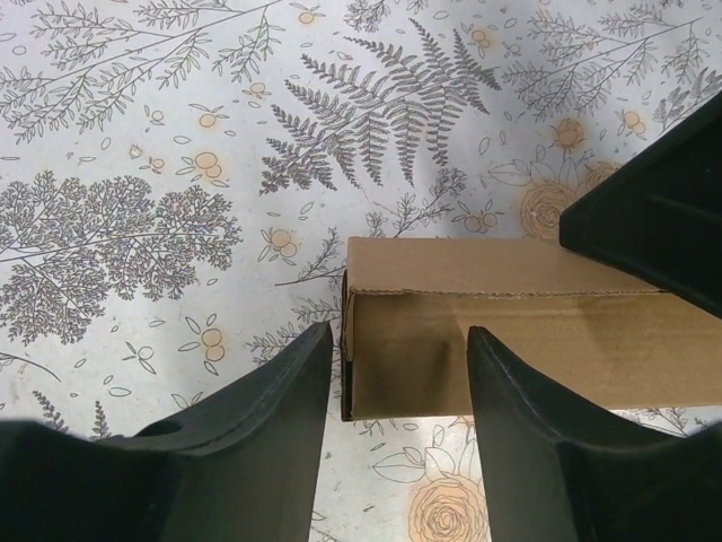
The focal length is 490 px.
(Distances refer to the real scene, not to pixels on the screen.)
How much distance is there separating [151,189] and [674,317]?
0.252 meters

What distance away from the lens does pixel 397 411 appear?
156 millimetres

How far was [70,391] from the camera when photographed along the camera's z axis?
0.241 m

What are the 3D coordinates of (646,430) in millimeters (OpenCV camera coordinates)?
(45, 25, 71)

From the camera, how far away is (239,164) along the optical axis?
0.892 ft

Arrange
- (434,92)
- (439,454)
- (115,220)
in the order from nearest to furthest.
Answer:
(439,454) → (115,220) → (434,92)

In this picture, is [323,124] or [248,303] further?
[323,124]

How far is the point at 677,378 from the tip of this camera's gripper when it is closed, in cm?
10.1

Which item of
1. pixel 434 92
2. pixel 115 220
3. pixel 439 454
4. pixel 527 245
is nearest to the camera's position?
pixel 527 245

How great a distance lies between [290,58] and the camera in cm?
28.9

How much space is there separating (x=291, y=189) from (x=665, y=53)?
0.261 meters

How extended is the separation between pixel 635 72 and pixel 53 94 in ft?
1.132

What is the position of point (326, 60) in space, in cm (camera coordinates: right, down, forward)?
(-2.0, -12.4, 29.0)

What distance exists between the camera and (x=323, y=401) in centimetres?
13.5

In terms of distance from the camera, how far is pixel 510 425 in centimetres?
8.8

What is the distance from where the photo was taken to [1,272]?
0.254 m

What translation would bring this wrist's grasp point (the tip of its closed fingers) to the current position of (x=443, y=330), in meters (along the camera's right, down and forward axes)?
(0.014, -0.001, 0.009)

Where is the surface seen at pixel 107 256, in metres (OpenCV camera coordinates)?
(-0.127, -0.007, 0.257)

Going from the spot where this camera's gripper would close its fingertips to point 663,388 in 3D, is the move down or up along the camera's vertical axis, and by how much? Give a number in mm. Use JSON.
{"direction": "down", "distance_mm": 21}

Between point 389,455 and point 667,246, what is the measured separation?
16.5cm

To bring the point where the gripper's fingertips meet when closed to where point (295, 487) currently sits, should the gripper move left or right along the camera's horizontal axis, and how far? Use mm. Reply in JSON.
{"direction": "left", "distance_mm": 26}

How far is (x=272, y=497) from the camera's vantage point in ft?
0.279

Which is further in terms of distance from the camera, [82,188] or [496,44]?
[496,44]

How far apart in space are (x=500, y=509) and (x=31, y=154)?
0.285 metres

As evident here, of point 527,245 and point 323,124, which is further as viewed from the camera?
point 323,124

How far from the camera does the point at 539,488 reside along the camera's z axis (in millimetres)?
69

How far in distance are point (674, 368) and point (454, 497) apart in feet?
0.408
